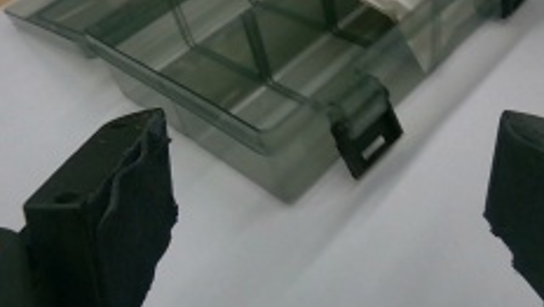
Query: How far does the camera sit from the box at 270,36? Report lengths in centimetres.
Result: 24.1
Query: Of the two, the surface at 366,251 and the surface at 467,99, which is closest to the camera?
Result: surface at 366,251
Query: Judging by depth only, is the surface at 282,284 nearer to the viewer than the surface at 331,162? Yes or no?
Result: Yes.
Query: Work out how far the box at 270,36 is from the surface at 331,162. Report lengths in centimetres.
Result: 7.5
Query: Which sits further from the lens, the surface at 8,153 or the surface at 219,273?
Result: surface at 8,153
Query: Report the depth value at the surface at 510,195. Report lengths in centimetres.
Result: 9.8
